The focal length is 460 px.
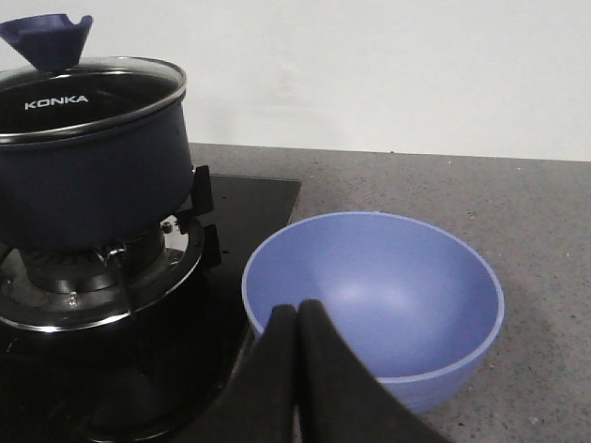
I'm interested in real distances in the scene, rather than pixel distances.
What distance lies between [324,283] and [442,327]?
8.8 cm

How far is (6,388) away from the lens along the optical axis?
299 mm

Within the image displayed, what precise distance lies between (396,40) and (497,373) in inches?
14.99

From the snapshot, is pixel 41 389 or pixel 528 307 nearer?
pixel 41 389

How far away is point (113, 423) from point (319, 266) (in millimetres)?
164

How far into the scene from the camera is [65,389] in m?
0.30

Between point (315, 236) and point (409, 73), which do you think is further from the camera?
point (409, 73)

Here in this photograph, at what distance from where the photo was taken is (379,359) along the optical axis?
305mm

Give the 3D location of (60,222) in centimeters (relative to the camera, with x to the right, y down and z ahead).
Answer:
(-15.0, 0.1, 29.6)

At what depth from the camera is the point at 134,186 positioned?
0.31m

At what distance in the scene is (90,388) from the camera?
297mm

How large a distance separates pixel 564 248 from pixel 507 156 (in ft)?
0.69

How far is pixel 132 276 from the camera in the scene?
367mm

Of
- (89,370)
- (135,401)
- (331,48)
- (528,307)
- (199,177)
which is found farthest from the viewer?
(331,48)

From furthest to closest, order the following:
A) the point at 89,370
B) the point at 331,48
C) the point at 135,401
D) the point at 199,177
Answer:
the point at 331,48
the point at 199,177
the point at 89,370
the point at 135,401

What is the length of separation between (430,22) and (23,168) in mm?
436

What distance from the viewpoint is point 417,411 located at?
0.763 feet

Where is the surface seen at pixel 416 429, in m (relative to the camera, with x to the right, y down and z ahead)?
(0.017, 0.029, 0.064)

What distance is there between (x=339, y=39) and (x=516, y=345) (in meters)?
0.38

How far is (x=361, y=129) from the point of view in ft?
1.94

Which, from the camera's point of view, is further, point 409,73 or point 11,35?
point 409,73

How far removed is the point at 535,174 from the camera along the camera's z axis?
20.61 inches

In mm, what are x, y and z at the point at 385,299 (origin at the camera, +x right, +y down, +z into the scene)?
(67, 58, 343)
